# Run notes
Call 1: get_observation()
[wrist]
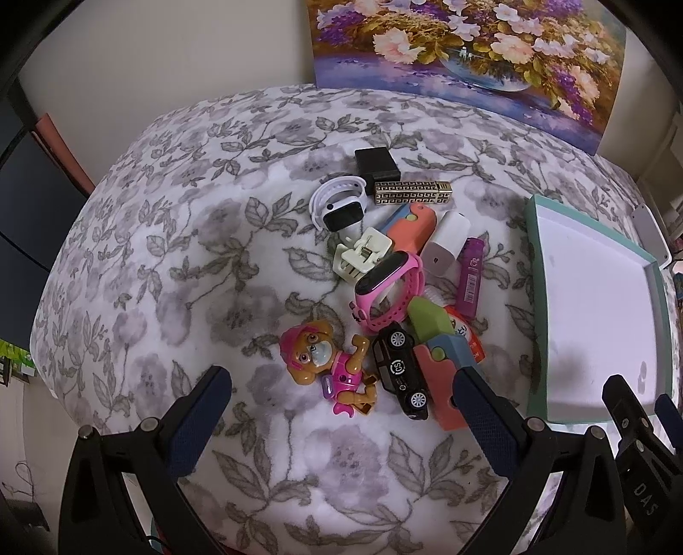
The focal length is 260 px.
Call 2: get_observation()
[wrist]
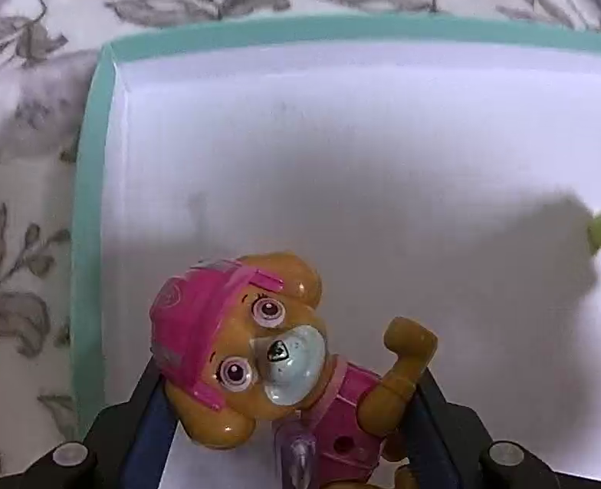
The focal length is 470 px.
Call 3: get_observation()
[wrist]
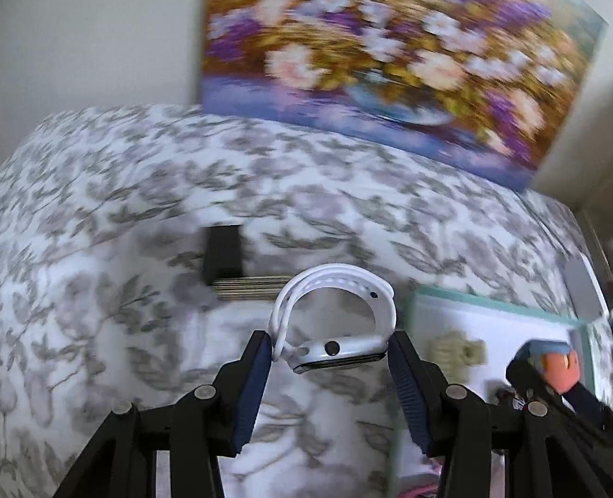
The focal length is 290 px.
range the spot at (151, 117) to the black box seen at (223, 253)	33.9 cm
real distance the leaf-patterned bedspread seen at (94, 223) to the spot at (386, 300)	33.7 cm
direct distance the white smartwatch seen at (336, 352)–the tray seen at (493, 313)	23.8 cm
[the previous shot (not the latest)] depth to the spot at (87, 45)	19.2 cm
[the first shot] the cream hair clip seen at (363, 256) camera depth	18.5 cm
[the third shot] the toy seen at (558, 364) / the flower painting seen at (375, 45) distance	39.5 cm
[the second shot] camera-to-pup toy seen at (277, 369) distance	8.6 cm
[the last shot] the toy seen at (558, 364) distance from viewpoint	11.5 cm
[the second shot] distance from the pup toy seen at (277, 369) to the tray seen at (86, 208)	8.5 cm
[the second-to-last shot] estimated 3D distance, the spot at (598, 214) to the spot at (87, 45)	24.2 cm
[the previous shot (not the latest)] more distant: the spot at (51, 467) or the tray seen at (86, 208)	the tray seen at (86, 208)
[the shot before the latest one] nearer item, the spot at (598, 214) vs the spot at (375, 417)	the spot at (375, 417)
